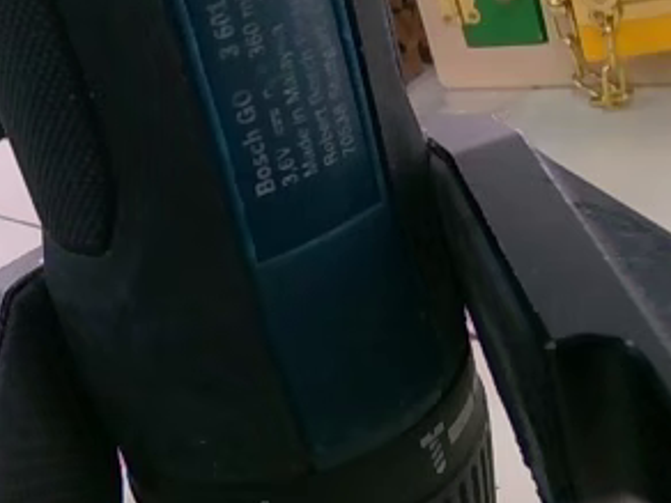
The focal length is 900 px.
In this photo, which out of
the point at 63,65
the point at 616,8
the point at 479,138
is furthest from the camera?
the point at 616,8

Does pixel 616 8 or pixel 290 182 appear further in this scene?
pixel 616 8

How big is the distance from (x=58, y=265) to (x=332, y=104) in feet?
0.085

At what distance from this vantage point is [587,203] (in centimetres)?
7.3

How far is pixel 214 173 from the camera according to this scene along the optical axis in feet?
0.209

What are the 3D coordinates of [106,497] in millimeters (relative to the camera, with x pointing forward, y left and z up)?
(81, 21, -22)

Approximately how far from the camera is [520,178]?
0.076m

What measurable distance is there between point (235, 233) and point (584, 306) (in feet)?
0.079

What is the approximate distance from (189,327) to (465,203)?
0.080 feet

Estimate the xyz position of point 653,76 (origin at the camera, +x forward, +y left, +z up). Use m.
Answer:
(0.441, -0.145, 0.082)

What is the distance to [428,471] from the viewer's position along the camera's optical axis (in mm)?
83

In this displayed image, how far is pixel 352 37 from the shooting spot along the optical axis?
2.65 inches

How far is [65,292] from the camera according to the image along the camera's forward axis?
2.87 inches

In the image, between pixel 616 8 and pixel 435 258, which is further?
pixel 616 8

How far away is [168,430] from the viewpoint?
3.00 inches

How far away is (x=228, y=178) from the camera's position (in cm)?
6.4

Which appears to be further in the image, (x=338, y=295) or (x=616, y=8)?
(x=616, y=8)

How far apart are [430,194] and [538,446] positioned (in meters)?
0.023

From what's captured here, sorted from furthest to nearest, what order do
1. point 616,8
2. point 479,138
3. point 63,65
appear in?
point 616,8, point 479,138, point 63,65

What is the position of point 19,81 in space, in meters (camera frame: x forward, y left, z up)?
(0.063, 0.023, 0.012)

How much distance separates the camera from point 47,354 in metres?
0.077

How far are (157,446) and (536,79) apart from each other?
1.387 ft
